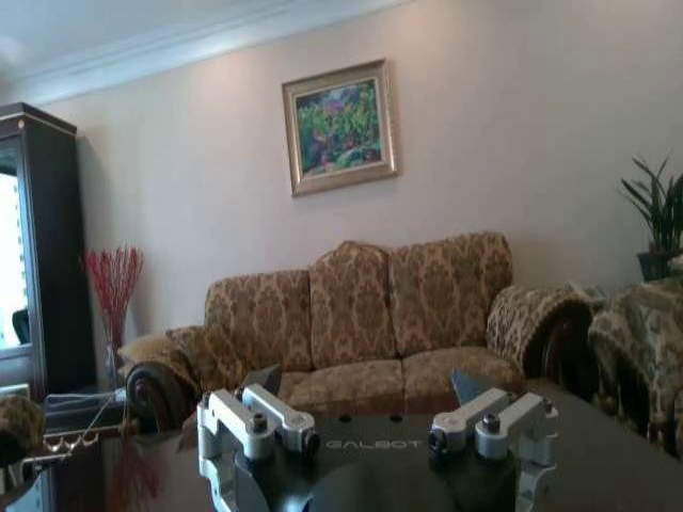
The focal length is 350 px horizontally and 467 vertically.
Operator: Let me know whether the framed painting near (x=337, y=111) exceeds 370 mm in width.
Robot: Yep
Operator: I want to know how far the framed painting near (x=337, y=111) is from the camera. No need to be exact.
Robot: About 260 cm
